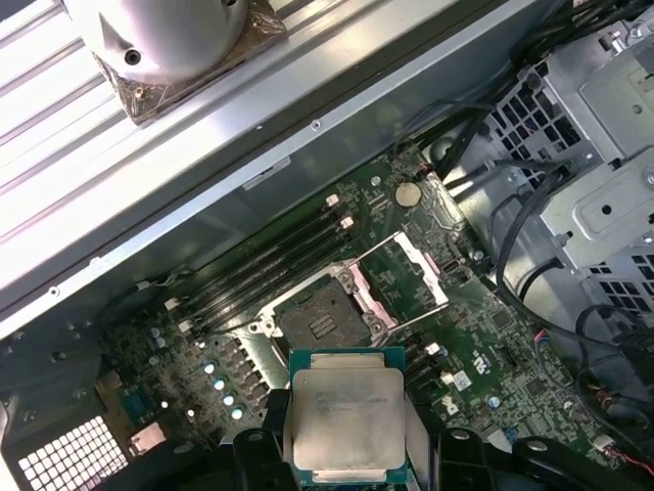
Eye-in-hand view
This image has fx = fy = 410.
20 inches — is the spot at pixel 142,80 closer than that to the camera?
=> Yes
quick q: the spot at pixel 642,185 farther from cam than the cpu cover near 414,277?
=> No
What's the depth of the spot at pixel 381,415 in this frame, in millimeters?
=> The spot at pixel 381,415 lies at roughly 154 millimeters from the camera.
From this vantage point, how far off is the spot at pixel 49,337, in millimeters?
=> Seen from the camera, the spot at pixel 49,337 lies at a depth of 240 millimeters.
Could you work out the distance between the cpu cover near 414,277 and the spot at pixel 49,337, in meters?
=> Measured point to point, the cpu cover near 414,277 and the spot at pixel 49,337 are 0.252 meters apart.
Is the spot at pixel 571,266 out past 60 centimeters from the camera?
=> No
